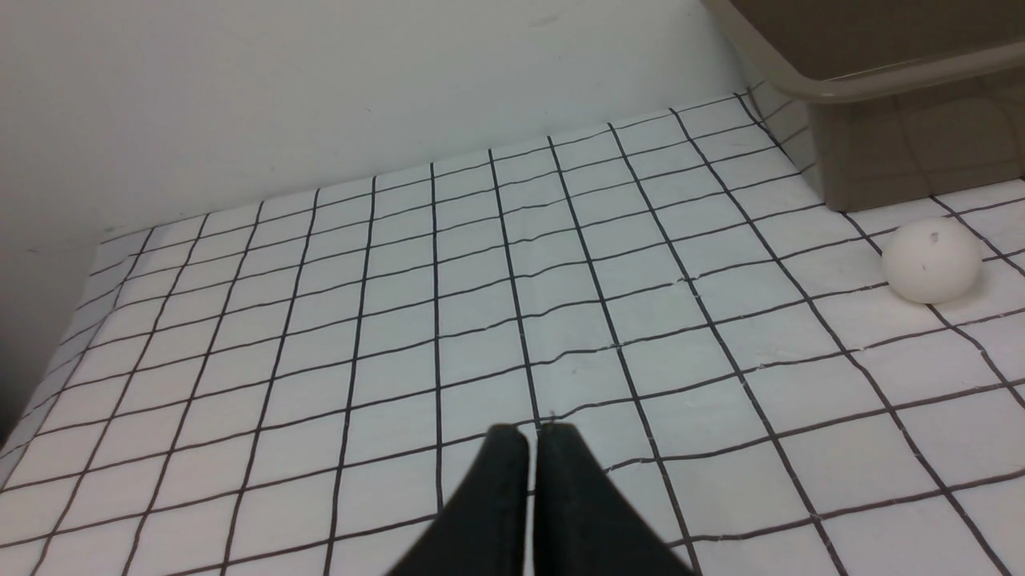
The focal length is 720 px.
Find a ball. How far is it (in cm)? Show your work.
Position in the image: (934, 250)
Endpoints: (931, 218), (931, 303)
Span in pixels = 303 − 218 = 85 px
Physical span ≈ 4.0 cm
Depth = focal length × physical span ÷ span in pixels = 720 × 4.0 ÷ 85 = 33.9 cm
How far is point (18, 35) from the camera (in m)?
0.522
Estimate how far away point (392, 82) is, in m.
0.559
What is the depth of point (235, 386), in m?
0.417
